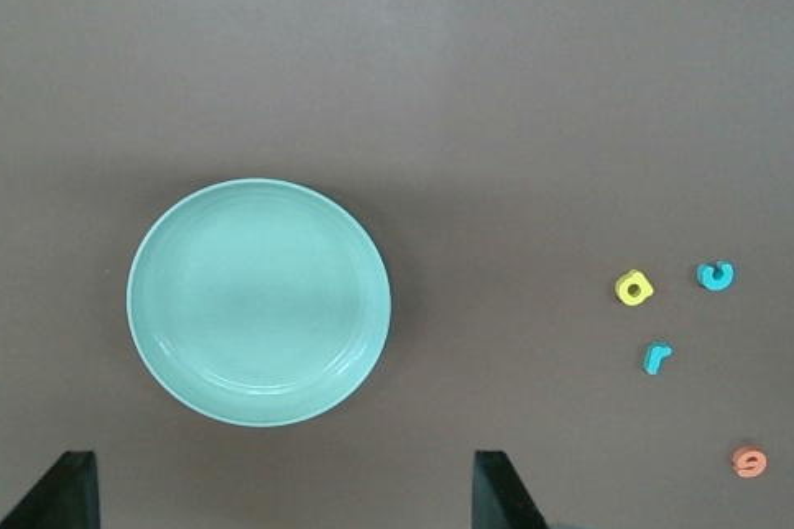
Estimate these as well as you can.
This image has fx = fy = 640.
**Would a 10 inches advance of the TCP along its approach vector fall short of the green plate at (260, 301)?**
Yes.

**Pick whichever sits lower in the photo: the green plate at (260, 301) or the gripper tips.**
The gripper tips.

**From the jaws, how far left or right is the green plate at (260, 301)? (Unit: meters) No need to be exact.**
Left 0.04 meters.

